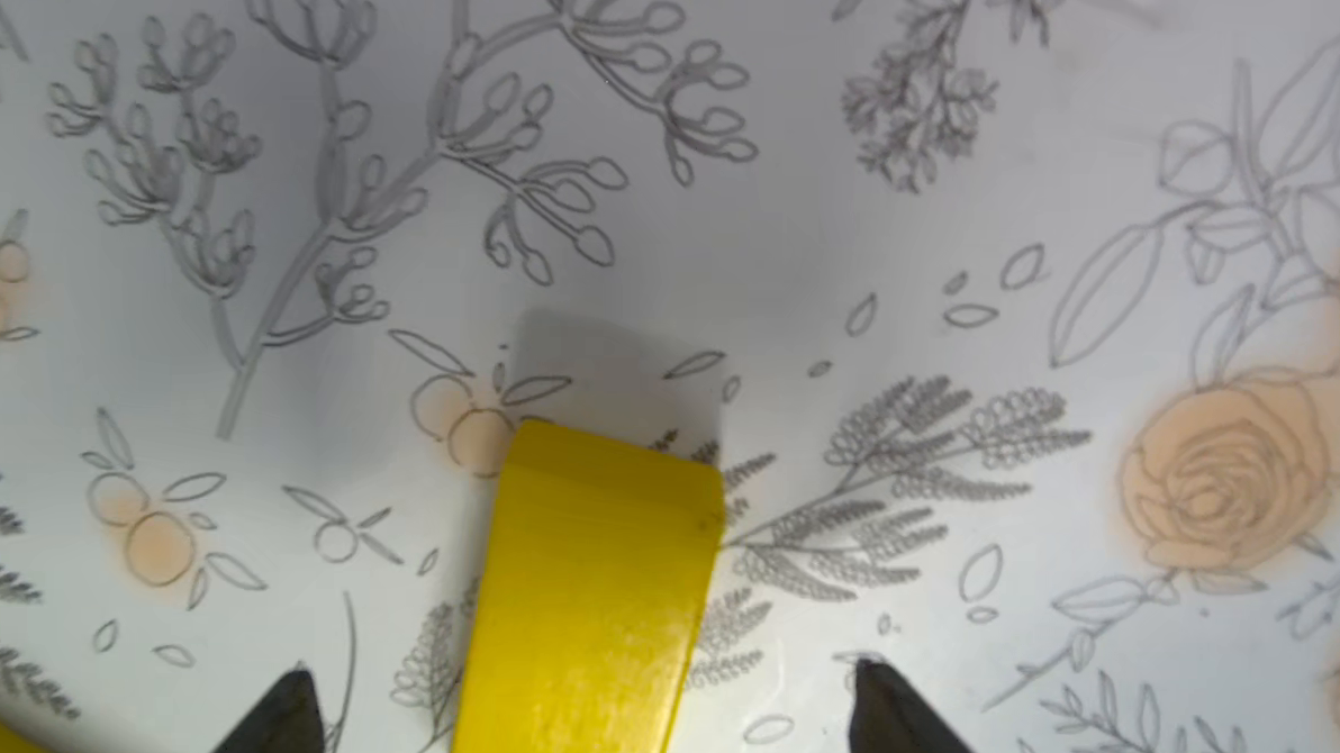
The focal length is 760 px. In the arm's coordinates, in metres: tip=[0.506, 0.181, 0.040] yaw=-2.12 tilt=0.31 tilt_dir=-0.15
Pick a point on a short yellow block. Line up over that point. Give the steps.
Short yellow block: pixel (592, 534)
Going straight down, the gripper lands at: (591, 660)
Offset right in the image ≈ 0.000 m
Offset up in the image ≈ 0.017 m
Image right, in the arm's axes = (cos(yaw), sin(yaw)) = (cos(-2.12), sin(-2.12)) = (-0.522, -0.853)
Image up, in the arm's axes = (-sin(yaw), cos(yaw)) = (0.853, -0.522)
Move = offset right × image right + offset up × image up = 0.000 × (-0.522, -0.853) + 0.017 × (0.853, -0.522) = (0.015, -0.009) m
New position = tip + move = (0.506, 0.181) + (0.015, -0.009) = (0.521, 0.172) m
Length of the move = √(0.015² + (-0.009)²) = 0.017 m
Lined up already (within 0.02 m)? 0.017 < 0.02, so yes
